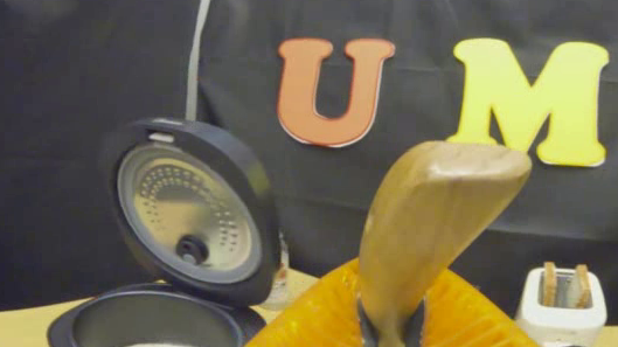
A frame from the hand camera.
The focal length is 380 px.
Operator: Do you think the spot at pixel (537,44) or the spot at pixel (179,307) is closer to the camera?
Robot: the spot at pixel (179,307)
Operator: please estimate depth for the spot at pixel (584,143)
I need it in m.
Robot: about 0.623 metres
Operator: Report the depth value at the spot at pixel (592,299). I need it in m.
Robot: about 0.409 metres
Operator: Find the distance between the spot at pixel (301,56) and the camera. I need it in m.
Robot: about 0.884 metres
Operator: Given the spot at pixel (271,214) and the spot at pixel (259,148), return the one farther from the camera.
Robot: the spot at pixel (259,148)
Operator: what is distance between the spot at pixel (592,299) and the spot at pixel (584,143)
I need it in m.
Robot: about 0.396 metres
